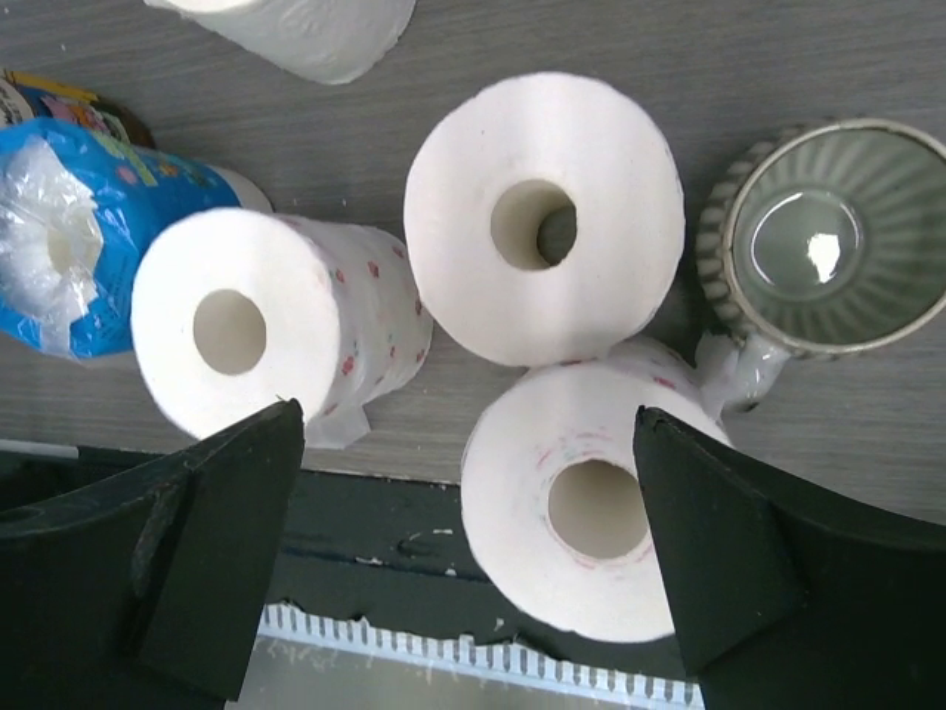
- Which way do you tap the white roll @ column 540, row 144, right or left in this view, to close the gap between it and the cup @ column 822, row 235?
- Right
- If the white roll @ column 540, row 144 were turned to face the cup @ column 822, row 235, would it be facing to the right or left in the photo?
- Right
